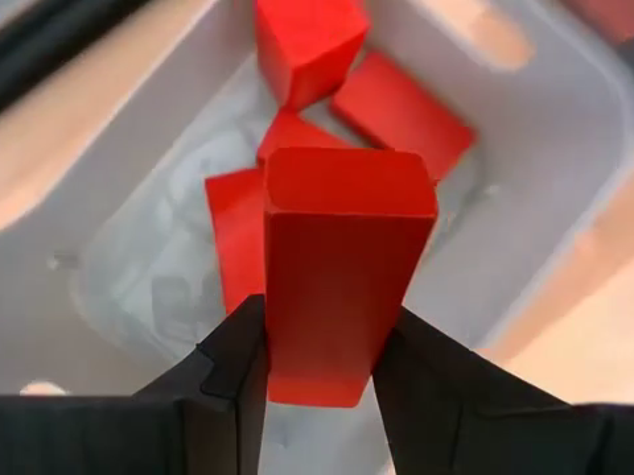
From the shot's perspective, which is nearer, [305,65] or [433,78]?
[305,65]

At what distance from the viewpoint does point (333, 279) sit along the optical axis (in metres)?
0.07

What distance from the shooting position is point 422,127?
201mm

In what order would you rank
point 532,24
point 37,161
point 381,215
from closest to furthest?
1. point 381,215
2. point 37,161
3. point 532,24

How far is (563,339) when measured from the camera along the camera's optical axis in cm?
23.2

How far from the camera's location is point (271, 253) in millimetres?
68

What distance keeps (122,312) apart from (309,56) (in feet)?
0.46

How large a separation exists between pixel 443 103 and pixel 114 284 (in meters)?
0.18

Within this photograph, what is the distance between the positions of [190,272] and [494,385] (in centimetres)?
16.4

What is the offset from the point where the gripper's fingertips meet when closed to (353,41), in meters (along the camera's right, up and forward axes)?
(0.012, 0.095, 0.055)

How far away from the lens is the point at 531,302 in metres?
0.23

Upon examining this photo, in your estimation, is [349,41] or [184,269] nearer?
[349,41]

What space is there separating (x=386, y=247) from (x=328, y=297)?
0.02 m

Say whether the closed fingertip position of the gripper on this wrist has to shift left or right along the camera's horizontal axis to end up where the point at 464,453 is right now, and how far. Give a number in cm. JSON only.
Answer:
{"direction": "right", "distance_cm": 1.9}

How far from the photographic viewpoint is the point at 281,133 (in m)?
0.18

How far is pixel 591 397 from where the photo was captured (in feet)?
0.76

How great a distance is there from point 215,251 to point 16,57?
0.428 feet

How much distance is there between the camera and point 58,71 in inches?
7.91

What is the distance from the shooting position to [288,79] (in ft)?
0.57

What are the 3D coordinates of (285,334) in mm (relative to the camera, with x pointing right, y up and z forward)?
(-6, -19, 85)

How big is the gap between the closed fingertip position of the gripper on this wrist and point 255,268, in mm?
82

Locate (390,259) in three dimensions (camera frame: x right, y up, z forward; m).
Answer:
(0.011, -0.003, 0.068)

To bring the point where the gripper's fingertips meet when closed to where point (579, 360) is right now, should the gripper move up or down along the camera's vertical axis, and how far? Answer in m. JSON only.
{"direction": "down", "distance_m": 0.045}

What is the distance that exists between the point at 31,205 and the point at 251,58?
130mm

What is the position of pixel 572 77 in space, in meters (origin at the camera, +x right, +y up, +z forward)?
(0.133, 0.084, 0.234)

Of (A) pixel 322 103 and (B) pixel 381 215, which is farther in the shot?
(A) pixel 322 103

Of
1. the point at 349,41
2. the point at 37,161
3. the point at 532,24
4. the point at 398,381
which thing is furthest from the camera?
the point at 532,24
